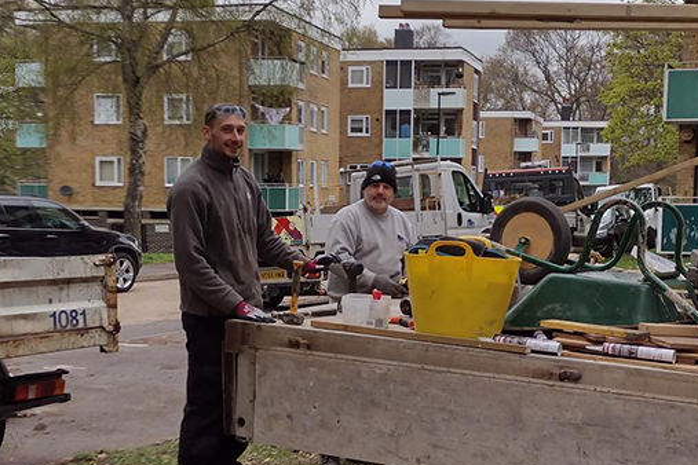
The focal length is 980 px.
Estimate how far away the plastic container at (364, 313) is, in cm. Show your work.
Opposite edges: (340, 309), (390, 312)
Real span ≈ 22.8 cm
Apparent span = sqrt((390 - 340)^2 + (312 - 309)^2) = 50 px
Depth = focal length * real span / apparent span = 980 * 22.8 / 50 = 446.9 cm
